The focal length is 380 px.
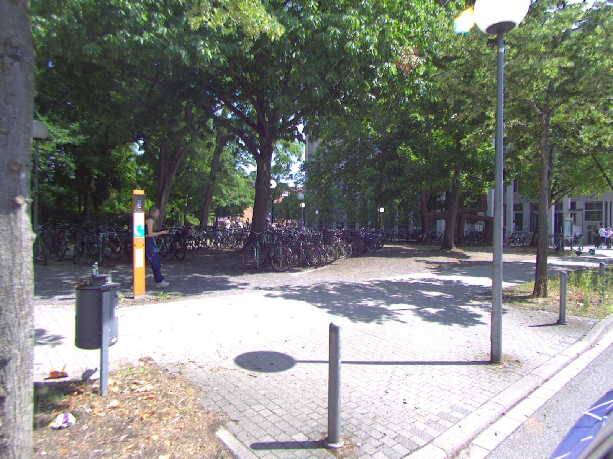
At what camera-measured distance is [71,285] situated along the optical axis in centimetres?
718

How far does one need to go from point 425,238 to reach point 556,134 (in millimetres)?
23160

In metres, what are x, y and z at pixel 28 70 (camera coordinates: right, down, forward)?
(-1.49, -0.82, 1.98)

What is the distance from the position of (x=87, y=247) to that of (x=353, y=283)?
7659mm

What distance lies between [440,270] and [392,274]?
2.09m

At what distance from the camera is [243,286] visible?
25.8 feet

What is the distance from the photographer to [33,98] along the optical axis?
2.02 m

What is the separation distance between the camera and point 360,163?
4012 centimetres

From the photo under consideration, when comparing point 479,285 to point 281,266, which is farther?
point 281,266

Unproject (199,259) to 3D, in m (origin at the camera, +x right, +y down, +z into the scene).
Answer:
(-3.73, 1.01, 13.09)

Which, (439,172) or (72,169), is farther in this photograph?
(72,169)

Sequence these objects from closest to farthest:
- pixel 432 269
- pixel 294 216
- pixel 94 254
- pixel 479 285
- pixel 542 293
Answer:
pixel 542 293 → pixel 479 285 → pixel 94 254 → pixel 432 269 → pixel 294 216

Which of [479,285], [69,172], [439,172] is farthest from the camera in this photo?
[69,172]

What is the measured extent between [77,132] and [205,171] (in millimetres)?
15592

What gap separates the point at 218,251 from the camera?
16481mm

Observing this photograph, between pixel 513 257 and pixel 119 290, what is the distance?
17.0m

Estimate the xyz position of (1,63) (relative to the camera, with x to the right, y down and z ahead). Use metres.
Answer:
(-1.57, -0.83, 1.89)

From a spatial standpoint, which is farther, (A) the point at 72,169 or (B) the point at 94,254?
(A) the point at 72,169

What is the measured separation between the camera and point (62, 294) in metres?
6.37

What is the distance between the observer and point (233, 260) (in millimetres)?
13050

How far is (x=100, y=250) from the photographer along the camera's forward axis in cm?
1060

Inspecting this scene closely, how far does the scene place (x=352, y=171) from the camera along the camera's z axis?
111 feet

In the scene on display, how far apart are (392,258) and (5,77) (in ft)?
45.9
